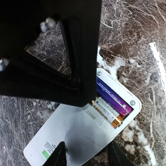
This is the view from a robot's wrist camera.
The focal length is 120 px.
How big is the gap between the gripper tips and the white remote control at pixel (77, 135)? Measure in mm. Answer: 14
